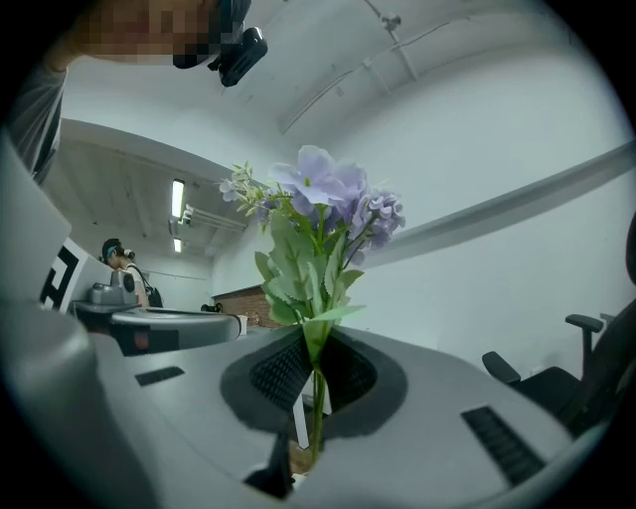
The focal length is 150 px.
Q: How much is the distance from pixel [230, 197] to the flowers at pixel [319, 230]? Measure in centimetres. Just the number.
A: 11.1
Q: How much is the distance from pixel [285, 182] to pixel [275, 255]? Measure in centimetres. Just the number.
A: 5.5
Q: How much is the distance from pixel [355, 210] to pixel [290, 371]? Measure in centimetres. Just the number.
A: 11.5
